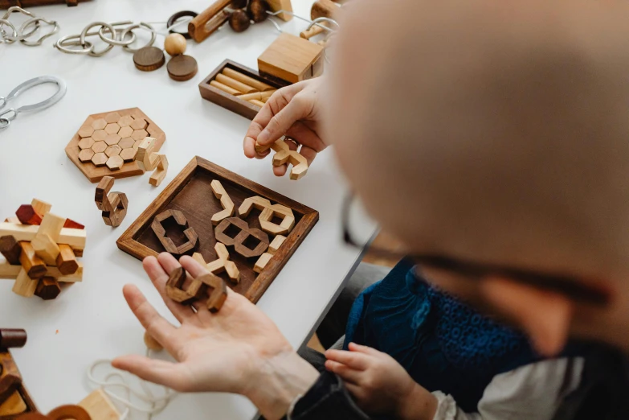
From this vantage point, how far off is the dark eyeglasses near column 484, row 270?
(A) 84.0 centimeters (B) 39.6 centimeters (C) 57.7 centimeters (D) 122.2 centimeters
B
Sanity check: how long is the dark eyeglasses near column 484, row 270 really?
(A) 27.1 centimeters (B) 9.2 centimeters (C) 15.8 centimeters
C
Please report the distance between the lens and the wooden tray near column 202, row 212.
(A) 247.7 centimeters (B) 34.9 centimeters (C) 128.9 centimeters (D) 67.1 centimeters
D
